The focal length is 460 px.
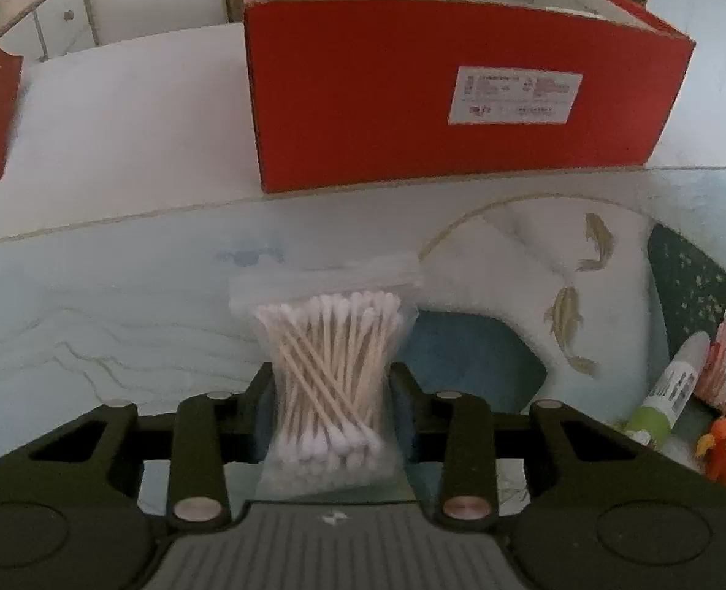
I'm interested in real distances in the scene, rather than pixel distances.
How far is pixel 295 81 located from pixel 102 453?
17.6cm

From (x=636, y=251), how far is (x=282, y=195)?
0.21m

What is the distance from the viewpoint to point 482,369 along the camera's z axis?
0.19 meters

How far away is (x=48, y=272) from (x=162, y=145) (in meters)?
0.12

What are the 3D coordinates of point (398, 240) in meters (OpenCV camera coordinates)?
(0.018, -0.028, 0.230)

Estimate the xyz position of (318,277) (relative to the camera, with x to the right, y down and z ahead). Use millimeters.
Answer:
(-19, -8, 197)

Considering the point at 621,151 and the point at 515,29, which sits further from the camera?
the point at 621,151

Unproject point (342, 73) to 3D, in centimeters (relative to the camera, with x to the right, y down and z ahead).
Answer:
(-0.8, -10.1, 19.4)

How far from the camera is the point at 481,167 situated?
26.2 centimetres

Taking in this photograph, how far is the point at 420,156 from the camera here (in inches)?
9.67

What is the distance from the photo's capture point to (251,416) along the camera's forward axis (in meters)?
0.10

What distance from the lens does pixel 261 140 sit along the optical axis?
0.21 m

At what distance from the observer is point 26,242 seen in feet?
0.71

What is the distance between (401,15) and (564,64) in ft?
0.32

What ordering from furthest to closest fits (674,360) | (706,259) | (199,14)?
(199,14) → (706,259) → (674,360)

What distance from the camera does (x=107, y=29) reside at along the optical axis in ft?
2.83

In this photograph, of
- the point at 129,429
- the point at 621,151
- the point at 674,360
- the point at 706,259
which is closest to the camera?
the point at 129,429

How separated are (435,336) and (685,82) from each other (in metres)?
0.53

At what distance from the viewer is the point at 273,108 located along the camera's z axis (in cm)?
20.1

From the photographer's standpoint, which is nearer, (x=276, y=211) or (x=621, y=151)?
(x=276, y=211)

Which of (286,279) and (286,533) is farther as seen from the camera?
(286,279)

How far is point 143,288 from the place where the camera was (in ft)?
0.66

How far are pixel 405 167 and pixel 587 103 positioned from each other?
121 mm
